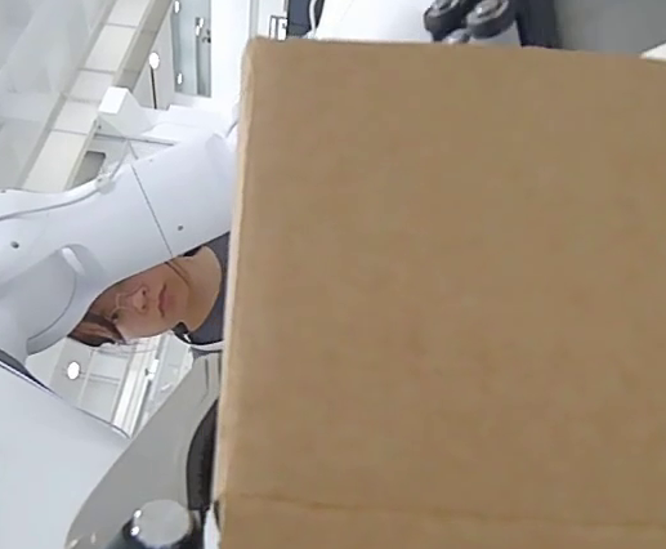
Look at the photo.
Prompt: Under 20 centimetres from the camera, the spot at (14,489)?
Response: No

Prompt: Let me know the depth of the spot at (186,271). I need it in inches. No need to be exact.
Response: I'd say 35 inches.

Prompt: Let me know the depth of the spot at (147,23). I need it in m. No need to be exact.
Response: 6.65 metres, roughly.

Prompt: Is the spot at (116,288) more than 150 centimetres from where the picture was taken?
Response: No

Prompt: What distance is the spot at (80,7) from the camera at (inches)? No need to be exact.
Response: The camera is 256 inches from the spot at (80,7).

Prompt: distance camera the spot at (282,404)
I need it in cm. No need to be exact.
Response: I'd estimate 7 centimetres.

